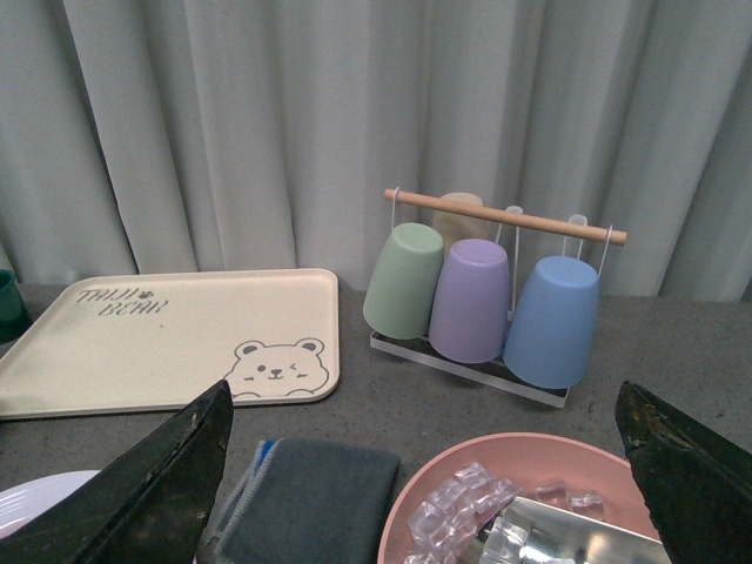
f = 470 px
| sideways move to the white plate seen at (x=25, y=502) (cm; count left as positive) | 28 |
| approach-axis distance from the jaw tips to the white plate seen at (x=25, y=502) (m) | 0.15 |
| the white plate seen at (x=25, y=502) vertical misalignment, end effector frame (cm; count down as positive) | 26 |
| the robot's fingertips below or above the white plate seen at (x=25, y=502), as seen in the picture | above |
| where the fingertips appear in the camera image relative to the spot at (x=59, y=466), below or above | above |
